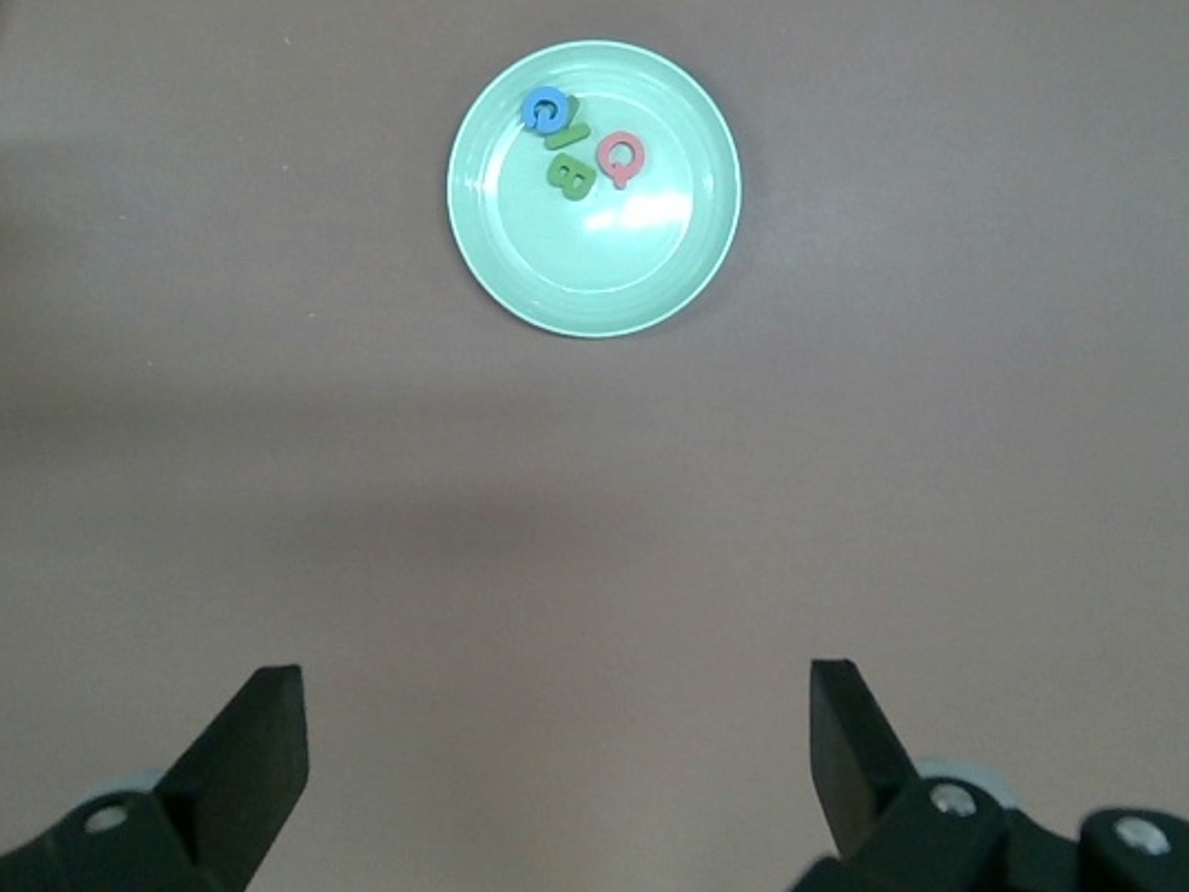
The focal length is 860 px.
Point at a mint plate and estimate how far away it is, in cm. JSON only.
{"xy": [665, 262], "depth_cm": 59.9}
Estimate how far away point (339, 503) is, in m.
0.621
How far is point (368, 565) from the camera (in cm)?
62.5
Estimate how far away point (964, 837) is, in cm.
9.7
